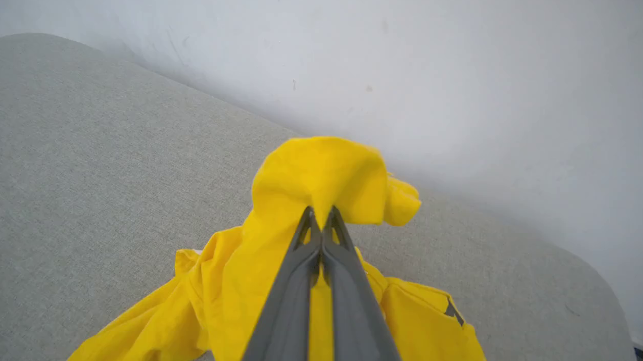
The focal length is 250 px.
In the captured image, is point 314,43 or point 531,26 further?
point 314,43

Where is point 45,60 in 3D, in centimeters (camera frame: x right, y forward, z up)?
(-43.1, 36.6, 18.7)

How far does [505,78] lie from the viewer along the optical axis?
287 millimetres

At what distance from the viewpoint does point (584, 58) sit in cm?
24.1

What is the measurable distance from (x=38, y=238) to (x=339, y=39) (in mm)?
387

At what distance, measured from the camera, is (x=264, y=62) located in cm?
41.9

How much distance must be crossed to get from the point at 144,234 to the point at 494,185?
18.91 inches

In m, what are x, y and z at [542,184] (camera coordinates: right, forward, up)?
(0.330, 0.368, -0.006)

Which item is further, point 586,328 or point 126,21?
point 126,21

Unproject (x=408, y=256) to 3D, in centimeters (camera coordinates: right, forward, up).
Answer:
(9.5, 27.5, -8.3)

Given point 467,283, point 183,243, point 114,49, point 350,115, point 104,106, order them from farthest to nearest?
point 114,49, point 350,115, point 104,106, point 467,283, point 183,243

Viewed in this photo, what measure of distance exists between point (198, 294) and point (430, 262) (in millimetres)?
229

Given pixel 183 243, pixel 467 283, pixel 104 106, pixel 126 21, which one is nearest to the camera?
pixel 183 243

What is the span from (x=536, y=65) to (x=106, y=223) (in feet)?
1.527

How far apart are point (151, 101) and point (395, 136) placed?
369mm

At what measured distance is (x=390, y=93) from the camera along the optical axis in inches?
14.29

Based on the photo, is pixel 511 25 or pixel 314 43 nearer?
pixel 511 25

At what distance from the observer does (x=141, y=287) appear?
0.206m

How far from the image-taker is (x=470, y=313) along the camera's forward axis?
0.251 meters

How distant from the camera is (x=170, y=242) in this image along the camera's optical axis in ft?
0.760

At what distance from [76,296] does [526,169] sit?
536mm

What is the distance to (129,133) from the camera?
0.300 m

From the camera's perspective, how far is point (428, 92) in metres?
0.338
